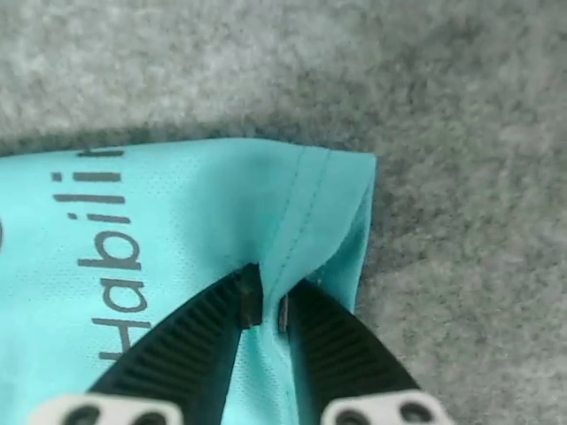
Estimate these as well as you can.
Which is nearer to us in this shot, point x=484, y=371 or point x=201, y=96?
The closer one is point x=201, y=96.
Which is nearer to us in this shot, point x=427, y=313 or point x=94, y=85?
The closer one is point x=94, y=85.
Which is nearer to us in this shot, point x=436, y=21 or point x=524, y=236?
The closer one is point x=436, y=21.
